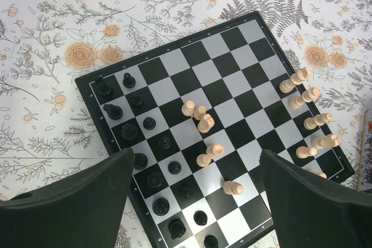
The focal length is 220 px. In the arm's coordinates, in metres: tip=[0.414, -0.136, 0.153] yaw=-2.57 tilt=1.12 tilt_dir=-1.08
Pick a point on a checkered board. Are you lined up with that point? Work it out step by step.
Checkered board: pixel (224, 67)
Where the gripper would land, going straight down: (181, 166)
Gap right in the image ≈ 0.057 m
Gap up in the image ≈ 0.137 m
Image right, in the arm's axes = (cos(yaw), sin(yaw)) = (cos(-2.57), sin(-2.57)) = (-0.841, -0.541)
Image up, in the arm's axes = (-sin(yaw), cos(yaw)) = (0.541, -0.841)
Move = gap right · image right + gap up · image up = 0.057 · (-0.841, -0.541) + 0.137 · (0.541, -0.841) = (0.026, -0.146) m
New position = tip + move = (0.414, -0.136) + (0.026, -0.146) = (0.440, -0.282) m
Length of the move = √(0.026² + (-0.146)²) = 0.148 m
Lined up (within 0.02 m)? 0.148 ≥ 0.02, so no
